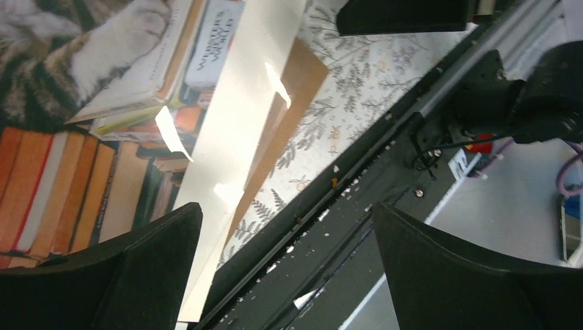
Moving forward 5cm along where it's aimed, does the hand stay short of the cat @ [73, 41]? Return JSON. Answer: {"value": true}
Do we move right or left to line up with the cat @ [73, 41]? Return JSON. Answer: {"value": "left"}
